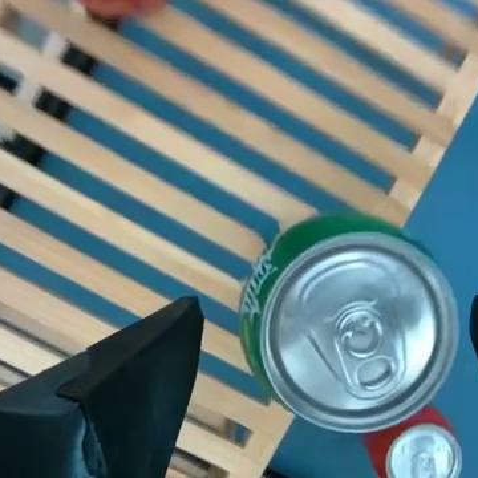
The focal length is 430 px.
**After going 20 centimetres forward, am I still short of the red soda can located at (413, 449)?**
No

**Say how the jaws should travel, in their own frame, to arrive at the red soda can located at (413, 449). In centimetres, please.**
right 6.9 / down 17.7 / forward 13.0

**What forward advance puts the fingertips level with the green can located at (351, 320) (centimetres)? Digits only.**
2.1

